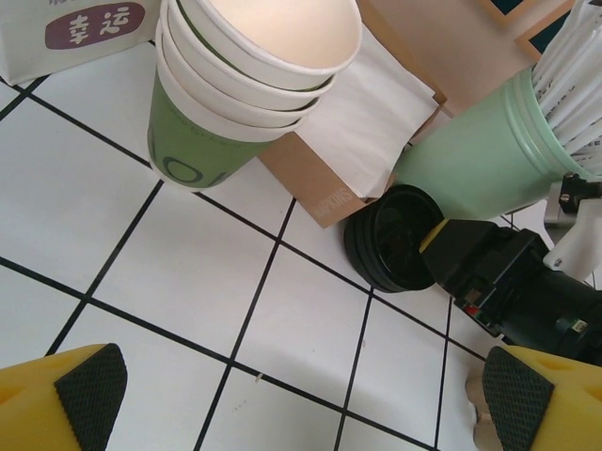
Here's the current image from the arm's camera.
Input: Suppose someone nudged the lid closer to the gripper. In the camera's view, would it shift right or left?
Output: left
Input: Scanning the image from left to right, would you reach the lid after or before the gripper?
Output: after
Input: Starting at the middle of the photo, does the path to the holder at pixel 470,160 head away from or towards the right border?
Output: towards
